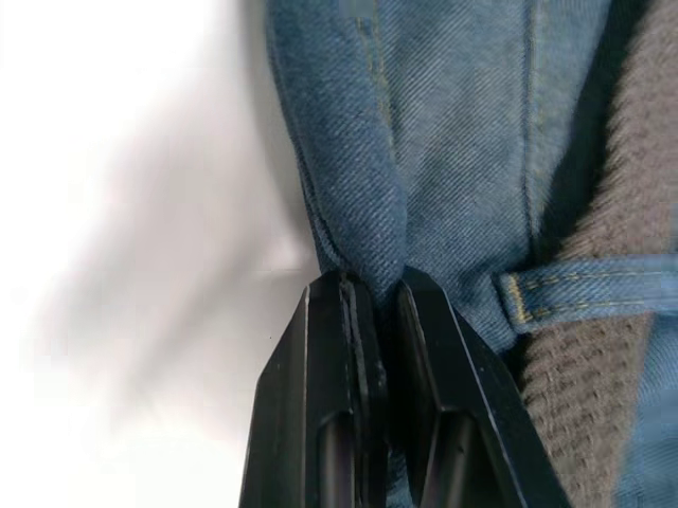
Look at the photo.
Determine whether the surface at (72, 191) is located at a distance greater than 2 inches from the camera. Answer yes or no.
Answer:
yes
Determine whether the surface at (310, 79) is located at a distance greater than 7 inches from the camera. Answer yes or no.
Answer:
no
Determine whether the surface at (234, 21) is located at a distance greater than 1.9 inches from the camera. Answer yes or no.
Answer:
yes
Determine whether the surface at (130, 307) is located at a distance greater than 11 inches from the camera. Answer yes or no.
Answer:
no
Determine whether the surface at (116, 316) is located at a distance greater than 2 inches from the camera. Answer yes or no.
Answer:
yes
